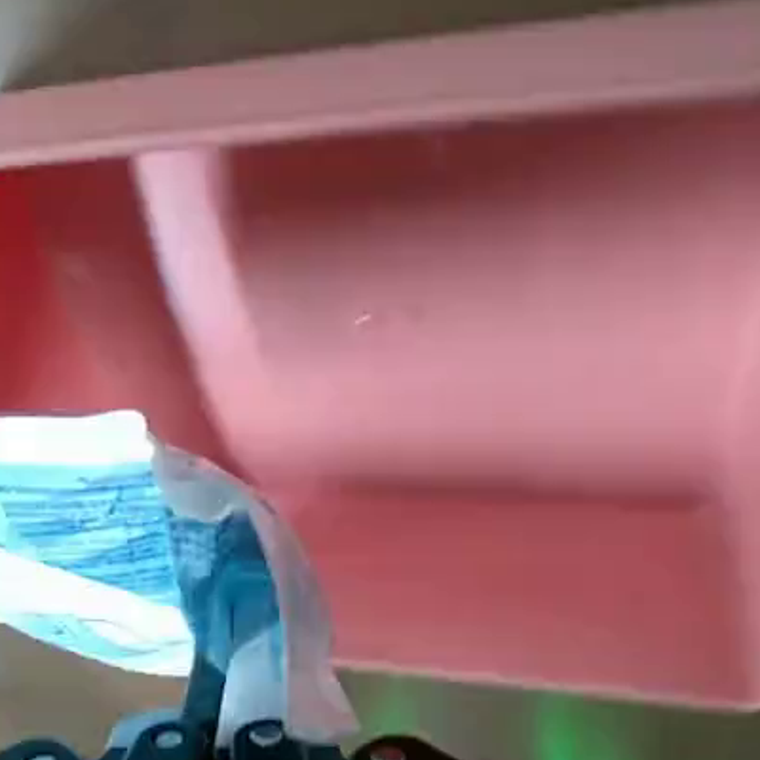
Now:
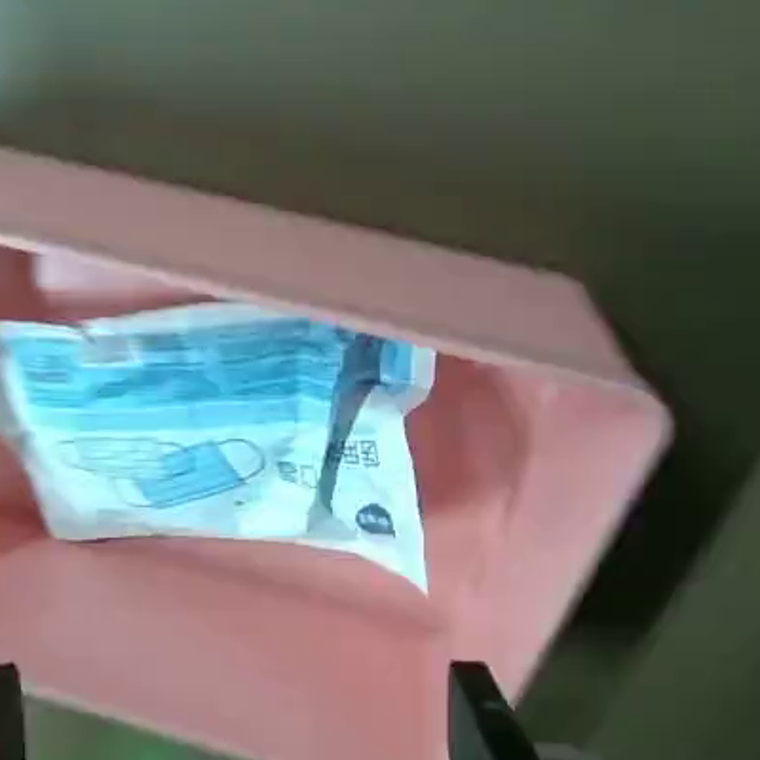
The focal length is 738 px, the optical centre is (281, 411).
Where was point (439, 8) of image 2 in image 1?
out of view
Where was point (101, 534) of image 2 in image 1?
[290, 481]
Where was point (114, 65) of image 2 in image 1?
out of view
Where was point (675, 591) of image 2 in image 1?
out of view
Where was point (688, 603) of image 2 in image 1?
out of view
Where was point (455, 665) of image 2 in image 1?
on the gripper
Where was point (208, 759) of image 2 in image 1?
[460, 689]
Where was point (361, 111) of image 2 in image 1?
out of view
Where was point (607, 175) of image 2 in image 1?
out of view
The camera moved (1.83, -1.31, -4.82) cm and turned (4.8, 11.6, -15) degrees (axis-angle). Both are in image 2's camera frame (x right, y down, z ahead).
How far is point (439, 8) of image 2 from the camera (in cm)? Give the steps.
Same point in image 1: out of view, so can't triangulate
Depth ≈ 25.6 cm
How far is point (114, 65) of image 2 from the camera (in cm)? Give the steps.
Same point in image 1: out of view, so can't triangulate
Depth ≈ 29.3 cm
